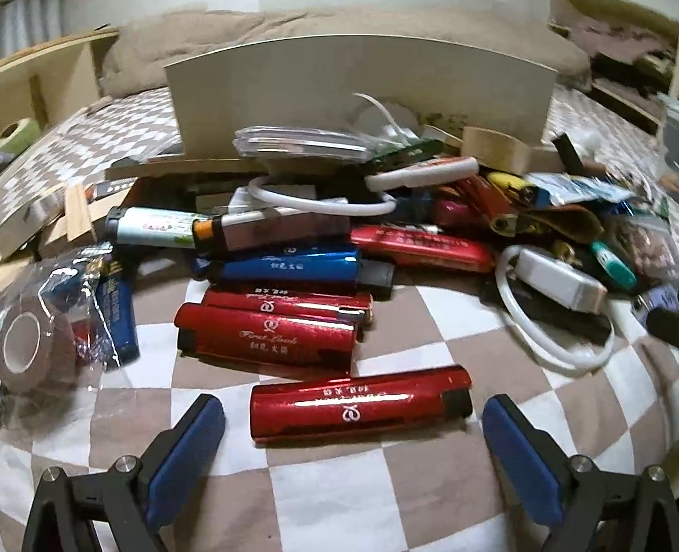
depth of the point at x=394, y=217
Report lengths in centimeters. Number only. 16.5
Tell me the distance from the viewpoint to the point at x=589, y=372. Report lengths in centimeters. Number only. 10.5
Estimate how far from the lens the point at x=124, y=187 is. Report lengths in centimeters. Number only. 19.6
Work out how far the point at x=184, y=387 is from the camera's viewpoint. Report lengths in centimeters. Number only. 10.9
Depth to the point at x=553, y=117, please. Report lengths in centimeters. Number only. 49.4
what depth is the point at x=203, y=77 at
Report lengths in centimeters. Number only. 15.2
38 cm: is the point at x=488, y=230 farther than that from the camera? no
